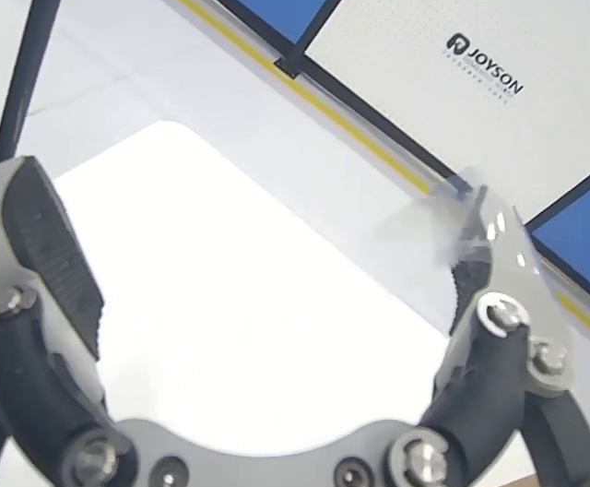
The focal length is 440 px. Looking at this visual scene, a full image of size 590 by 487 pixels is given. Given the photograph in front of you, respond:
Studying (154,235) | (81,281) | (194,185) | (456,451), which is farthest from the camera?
(194,185)

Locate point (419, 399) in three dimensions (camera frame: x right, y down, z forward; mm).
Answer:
(105, 131, 404)

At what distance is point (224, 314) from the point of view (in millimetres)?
337

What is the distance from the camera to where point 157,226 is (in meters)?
0.346

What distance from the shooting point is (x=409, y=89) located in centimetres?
211.8

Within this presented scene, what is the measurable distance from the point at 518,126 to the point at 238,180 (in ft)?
6.718

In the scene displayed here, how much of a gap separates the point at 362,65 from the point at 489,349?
223.8cm

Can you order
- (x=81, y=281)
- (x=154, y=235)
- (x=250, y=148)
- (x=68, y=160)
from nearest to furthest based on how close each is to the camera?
(x=81, y=281) < (x=154, y=235) < (x=68, y=160) < (x=250, y=148)

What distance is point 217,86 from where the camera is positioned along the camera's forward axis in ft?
5.687

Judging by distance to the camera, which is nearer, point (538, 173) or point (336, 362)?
point (336, 362)

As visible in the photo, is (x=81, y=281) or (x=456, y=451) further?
(x=81, y=281)

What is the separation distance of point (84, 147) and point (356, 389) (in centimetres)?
105.6

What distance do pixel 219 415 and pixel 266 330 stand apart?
77mm

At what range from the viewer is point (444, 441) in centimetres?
7.1

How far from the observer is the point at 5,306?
77 millimetres

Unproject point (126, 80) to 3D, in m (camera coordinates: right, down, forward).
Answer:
(-0.577, -0.553, 1.411)

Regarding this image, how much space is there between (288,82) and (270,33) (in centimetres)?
28.3

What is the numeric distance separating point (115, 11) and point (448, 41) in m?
1.477

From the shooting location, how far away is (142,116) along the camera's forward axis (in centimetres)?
135.9

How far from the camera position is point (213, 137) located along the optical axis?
1.512m

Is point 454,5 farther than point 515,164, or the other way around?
point 515,164

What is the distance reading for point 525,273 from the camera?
97 millimetres

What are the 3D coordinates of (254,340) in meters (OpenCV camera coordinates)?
(-0.030, 0.071, 0.340)
